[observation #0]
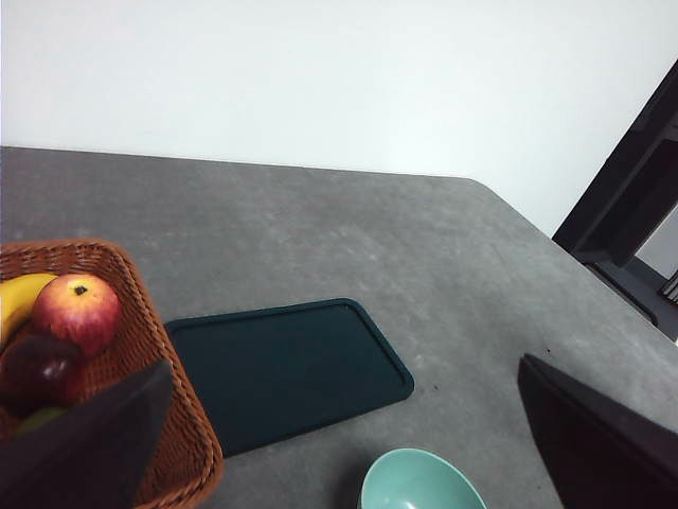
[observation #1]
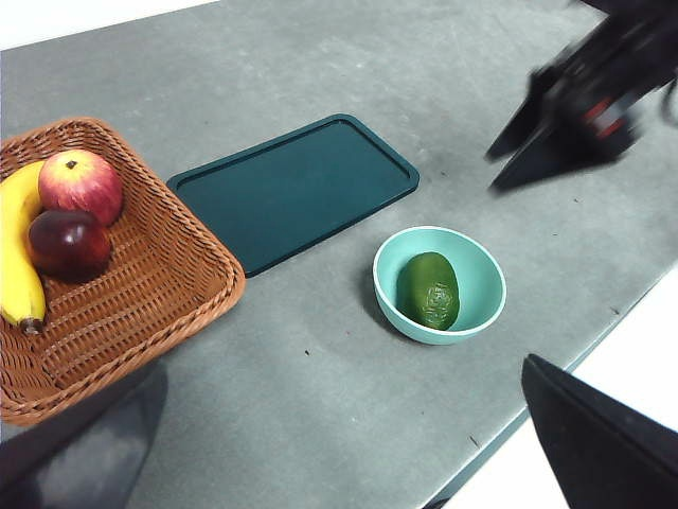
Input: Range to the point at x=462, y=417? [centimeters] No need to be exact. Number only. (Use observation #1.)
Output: 41
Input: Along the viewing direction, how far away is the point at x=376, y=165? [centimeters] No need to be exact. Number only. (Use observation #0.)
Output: 105
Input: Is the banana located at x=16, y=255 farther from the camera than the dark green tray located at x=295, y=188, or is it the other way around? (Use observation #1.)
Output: dark green tray
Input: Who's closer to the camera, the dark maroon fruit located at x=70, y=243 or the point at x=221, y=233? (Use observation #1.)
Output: dark maroon fruit located at x=70, y=243
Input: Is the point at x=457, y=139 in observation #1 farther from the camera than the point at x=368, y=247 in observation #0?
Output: no
